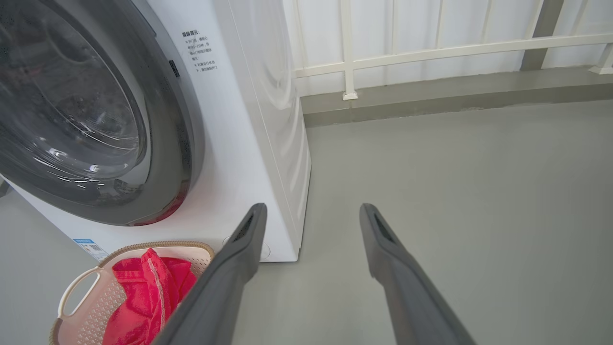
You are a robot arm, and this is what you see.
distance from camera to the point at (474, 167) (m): 0.733
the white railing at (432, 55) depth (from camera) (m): 1.064
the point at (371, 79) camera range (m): 1.241
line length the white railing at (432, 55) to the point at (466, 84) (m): 0.217
